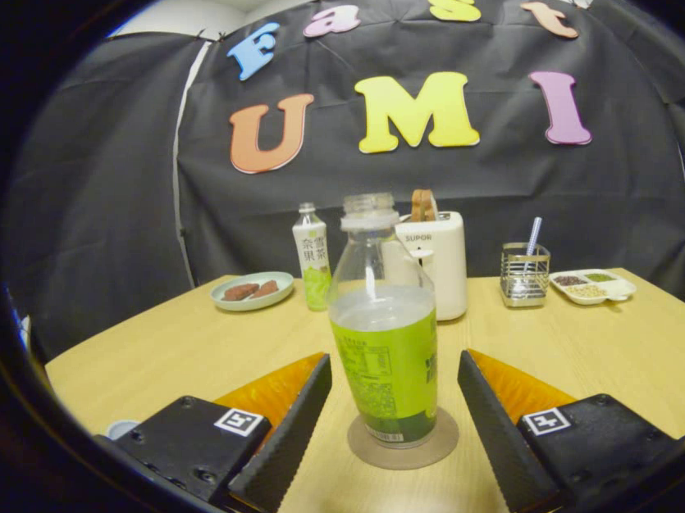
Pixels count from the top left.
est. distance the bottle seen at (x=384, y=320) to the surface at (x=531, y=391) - 8.3 cm
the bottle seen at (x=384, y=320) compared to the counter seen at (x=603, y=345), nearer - the bottle
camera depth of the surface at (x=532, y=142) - 49.6 cm
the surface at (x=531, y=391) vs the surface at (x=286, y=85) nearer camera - the surface at (x=531, y=391)
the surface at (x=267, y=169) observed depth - 76.7 cm
